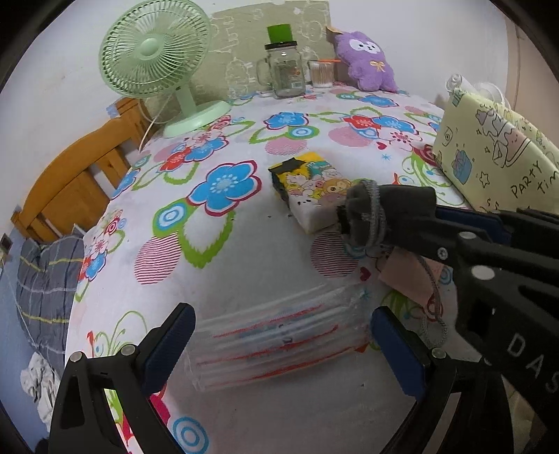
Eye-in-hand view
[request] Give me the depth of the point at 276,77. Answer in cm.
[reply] 36.3 centimetres
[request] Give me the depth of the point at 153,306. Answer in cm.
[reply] 14.4 centimetres
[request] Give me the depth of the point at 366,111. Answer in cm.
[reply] 30.5 centimetres
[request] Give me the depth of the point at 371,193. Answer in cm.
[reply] 10.3 centimetres
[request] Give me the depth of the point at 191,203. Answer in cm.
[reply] 21.2 centimetres
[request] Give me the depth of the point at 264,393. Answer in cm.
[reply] 10.0 centimetres
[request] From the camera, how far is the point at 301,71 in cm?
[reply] 36.3 centimetres
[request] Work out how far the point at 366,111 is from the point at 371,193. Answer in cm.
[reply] 30.7 centimetres
